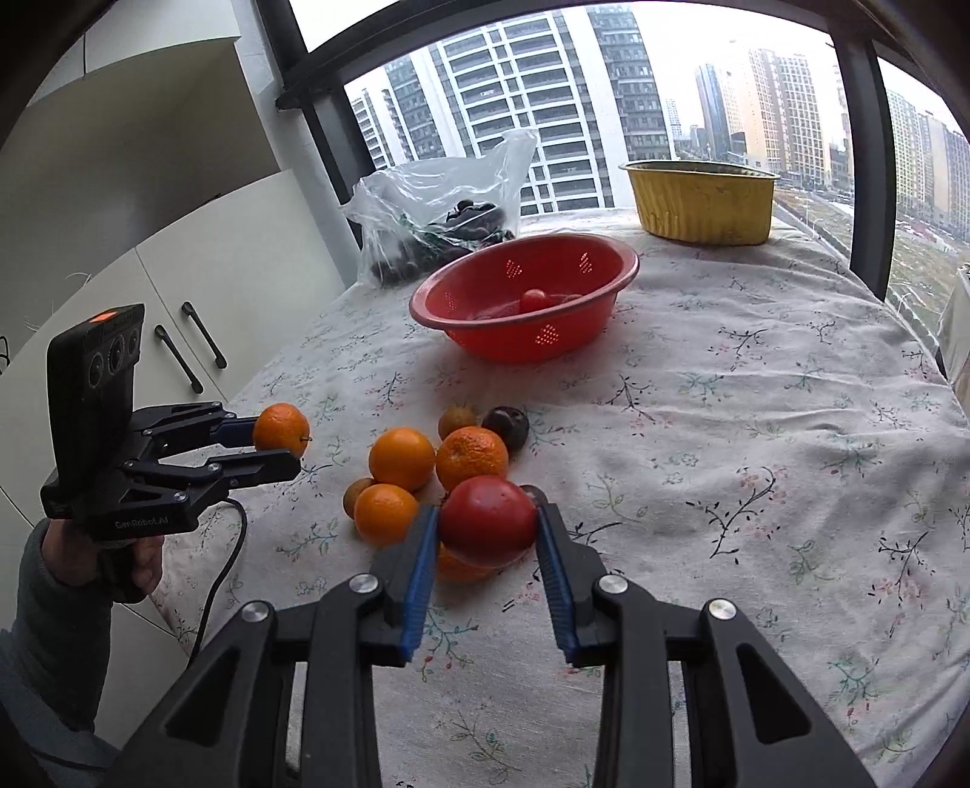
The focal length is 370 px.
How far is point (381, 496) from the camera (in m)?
0.18
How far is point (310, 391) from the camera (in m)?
0.36
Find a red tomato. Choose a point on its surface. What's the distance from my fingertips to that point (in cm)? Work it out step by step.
Where the fingertips would meet: pixel (490, 523), depth ≈ 12.9 cm
Red tomato: pixel (488, 519), depth ≈ 10.9 cm
Forward = object depth - fingertip depth = 10.9 - 12.9 = -2.0 cm
Right of the fingertips ≈ 0.0 cm
Down from the fingertips ≈ -0.7 cm
Distance = √(forward² + right² + down²) = √((-2.0)² + 0.0² + (-0.7)²) = 2.1 cm
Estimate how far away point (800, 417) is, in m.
0.17
